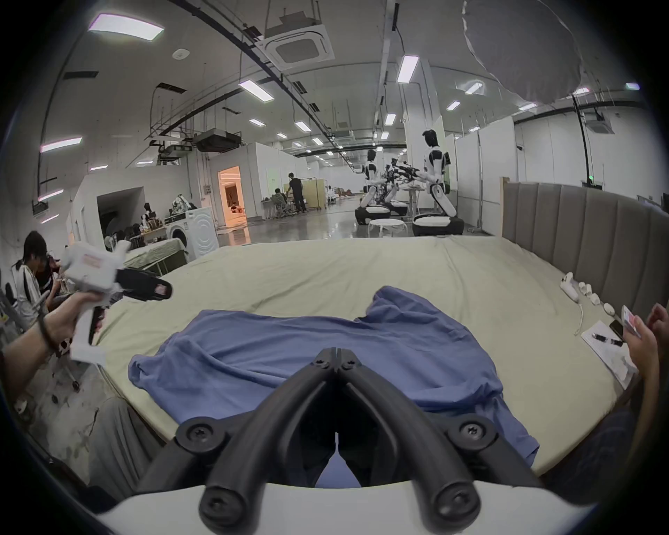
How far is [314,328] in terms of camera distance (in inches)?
15.87

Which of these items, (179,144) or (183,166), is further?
(183,166)

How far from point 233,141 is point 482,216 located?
7.954 metres

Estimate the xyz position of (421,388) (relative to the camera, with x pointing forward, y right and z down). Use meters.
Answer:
(0.235, 0.125, 0.173)

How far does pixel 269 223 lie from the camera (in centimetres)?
623.5

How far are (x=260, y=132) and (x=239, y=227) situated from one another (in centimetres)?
450.7

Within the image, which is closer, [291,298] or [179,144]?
[291,298]

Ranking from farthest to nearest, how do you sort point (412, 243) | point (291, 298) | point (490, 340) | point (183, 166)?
point (183, 166) → point (412, 243) → point (291, 298) → point (490, 340)

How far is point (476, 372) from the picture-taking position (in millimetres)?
223

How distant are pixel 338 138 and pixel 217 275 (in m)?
8.702

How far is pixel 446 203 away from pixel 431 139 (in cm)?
89.1

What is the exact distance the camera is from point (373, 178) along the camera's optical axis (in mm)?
3630

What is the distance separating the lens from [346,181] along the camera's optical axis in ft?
25.061

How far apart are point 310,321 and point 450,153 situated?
485.6 cm

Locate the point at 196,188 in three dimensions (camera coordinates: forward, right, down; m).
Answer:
(6.107, -5.378, -3.105)

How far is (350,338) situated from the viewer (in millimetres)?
365

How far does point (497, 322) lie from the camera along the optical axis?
329 millimetres

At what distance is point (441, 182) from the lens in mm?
2166

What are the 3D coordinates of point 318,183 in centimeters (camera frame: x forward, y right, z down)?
(746.5, -62.1, -336.8)

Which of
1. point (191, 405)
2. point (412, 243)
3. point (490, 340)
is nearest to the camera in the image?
point (191, 405)

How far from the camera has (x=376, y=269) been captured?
0.681 metres

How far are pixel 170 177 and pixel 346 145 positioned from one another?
23.904 feet

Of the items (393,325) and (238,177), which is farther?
(238,177)
